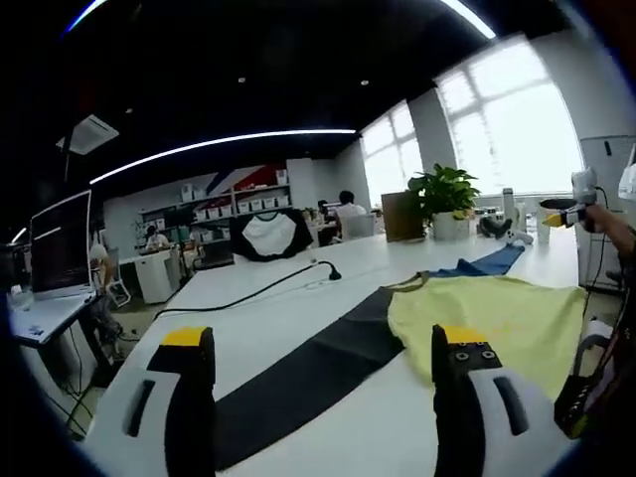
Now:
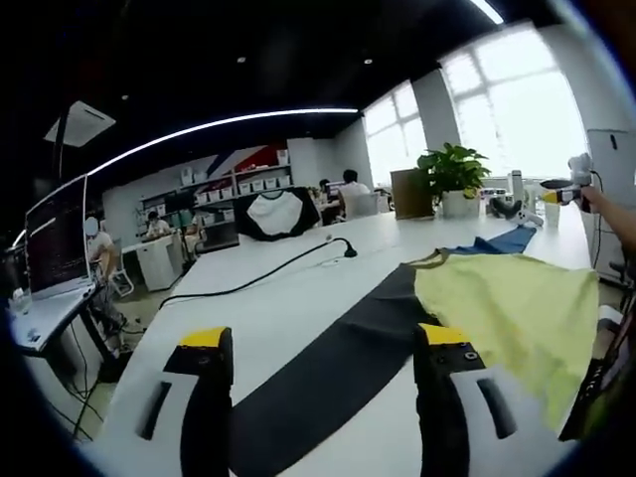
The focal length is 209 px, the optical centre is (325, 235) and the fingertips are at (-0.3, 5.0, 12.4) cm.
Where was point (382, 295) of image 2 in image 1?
[355, 317]
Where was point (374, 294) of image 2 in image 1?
[348, 316]
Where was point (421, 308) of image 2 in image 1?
[390, 331]
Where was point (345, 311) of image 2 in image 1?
[319, 331]
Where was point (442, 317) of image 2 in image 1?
[407, 340]
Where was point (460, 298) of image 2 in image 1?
[431, 321]
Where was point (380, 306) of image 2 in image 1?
[351, 328]
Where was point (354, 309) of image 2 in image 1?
[327, 329]
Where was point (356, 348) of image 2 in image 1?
[324, 365]
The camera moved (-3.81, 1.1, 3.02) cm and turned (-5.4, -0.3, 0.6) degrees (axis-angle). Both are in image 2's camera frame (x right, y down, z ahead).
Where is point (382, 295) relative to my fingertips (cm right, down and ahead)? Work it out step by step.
In image 1: (355, 317)
Lens distortion: small
With the camera's turn undone = (355, 317) rotated by (5.4, 0.3, -0.6) degrees = (356, 295)
Disparity in x = 356 − 382 = -26 px
Pixels from centre = 356 − 325 = 31 px
Depth = (focal length × move right − pixels from centre × move ahead) ÷ disparity = (209 × (-3.81) − 31 × 3.02) ÷ (-26) = (-796.29 − 93.62) ÷ (-26) = -889.91 ÷ (-26) = 34.2 cm
Right of the camera ≈ 9.8 cm
Down from the camera ≈ 10.3 cm
Offset = (right, down, depth) − fingertips = (9.8, 10.3, 34.2) − (-0.3, 5.0, 12.4) = (10.1, 5.3, 21.8) cm
Between the fingers? no
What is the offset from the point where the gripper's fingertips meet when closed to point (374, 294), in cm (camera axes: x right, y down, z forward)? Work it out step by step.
In image 1: (348, 316)
Lens distortion: small
With the camera's turn undone = (348, 316) rotated by (5.4, 0.3, -0.6) degrees = (349, 294)
Disparity in x = 349 − 374 = -25 px
Pixels from centre = 349 − 325 = 24 px
Depth = (focal length × move right − pixels from centre × move ahead) ÷ disparity = (209 × (-3.81) − 24 × 3.02) ÷ (-25) = (-796.29 − 72.48) ÷ (-25) = -868.77 ÷ (-25) = 34.8 cm
Right of the camera ≈ 8.5 cm
Down from the camera ≈ 10.2 cm
Offset = (right, down, depth) − fingertips = (8.5, 10.2, 34.8) − (-0.3, 5.0, 12.4) = (8.8, 5.2, 22.4) cm
Between the fingers? no
